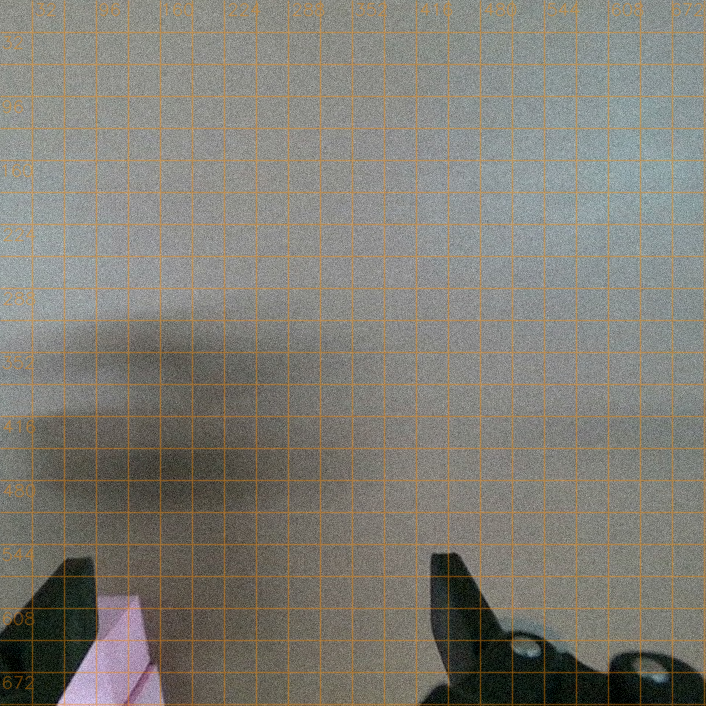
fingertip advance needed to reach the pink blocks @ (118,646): 24.1 centimeters.
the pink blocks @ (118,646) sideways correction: Left: 12.6 centimeters.
